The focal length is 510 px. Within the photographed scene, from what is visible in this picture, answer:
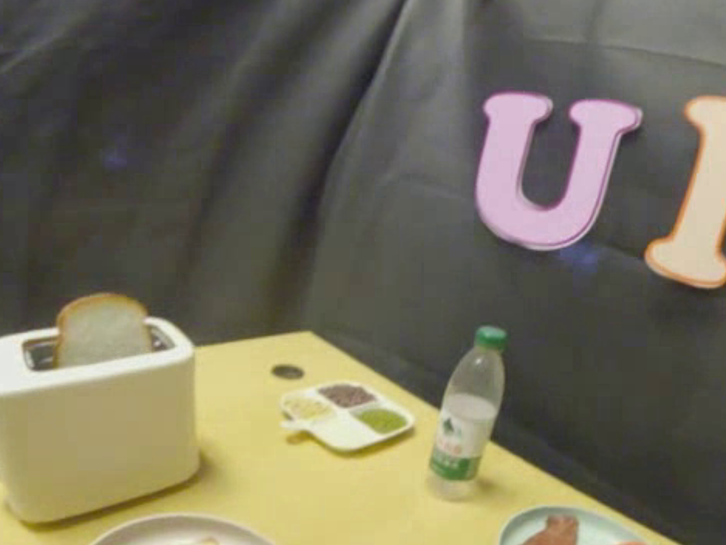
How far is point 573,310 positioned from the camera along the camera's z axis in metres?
0.680

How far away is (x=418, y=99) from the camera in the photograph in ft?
3.074

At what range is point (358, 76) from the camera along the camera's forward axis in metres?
1.018

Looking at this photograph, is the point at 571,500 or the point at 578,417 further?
the point at 578,417

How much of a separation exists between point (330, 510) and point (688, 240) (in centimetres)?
56.9

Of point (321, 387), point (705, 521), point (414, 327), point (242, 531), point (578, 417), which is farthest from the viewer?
point (414, 327)

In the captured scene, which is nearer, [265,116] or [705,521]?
[705,521]

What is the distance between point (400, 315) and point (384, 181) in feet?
0.989

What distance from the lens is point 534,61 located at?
2.410 feet

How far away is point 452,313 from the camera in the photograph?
86.2 centimetres

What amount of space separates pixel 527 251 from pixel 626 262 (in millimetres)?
164

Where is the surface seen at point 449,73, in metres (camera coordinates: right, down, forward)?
(0.126, -0.434, 0.879)

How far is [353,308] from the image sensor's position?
103.9cm

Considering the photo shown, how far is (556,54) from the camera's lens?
704mm

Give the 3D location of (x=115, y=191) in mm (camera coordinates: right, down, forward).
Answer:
(-473, -205, 868)

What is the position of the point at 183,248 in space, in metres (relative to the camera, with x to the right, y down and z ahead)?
(-0.360, -0.074, 0.978)

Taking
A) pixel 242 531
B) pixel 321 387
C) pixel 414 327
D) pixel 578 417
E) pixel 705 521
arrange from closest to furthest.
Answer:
pixel 242 531 < pixel 705 521 < pixel 578 417 < pixel 321 387 < pixel 414 327

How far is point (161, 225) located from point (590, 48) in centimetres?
80.4

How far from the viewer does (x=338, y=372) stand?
852 millimetres

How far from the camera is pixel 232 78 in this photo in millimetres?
912

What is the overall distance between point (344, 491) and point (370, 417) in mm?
165

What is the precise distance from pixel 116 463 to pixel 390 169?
2.479 ft

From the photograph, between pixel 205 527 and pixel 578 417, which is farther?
pixel 578 417
